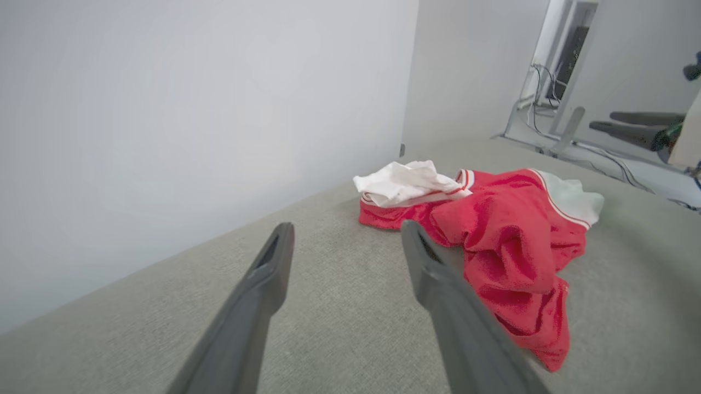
Question: Which one is farther, camera-wise: the spot at column 328, row 273 or the spot at column 351, row 65?
Answer: spot at column 351, row 65

Question: If you stretched a string from the spot at column 365, row 22 straight to the spot at column 328, row 273, how long would it be (cm)?
Answer: 46.4

Question: The spot at column 79, row 105 or the spot at column 365, row 22: which one is nearer the camera?
Answer: spot at column 79, row 105

Question: How much distance separates the camera from the spot at column 96, row 44 (cm)?
Answer: 26.2

Question: If I'm looking through this camera, how far away is the spot at column 99, row 51 (cm)?
Answer: 26.6

Question: Please estimate how far the spot at column 342, row 231 lies from the spot at column 79, row 105. In cm, please.
Answer: 32.1

Question: Checking: how far is the spot at column 342, row 231 from my camera right now (cm)?
Answer: 33.7

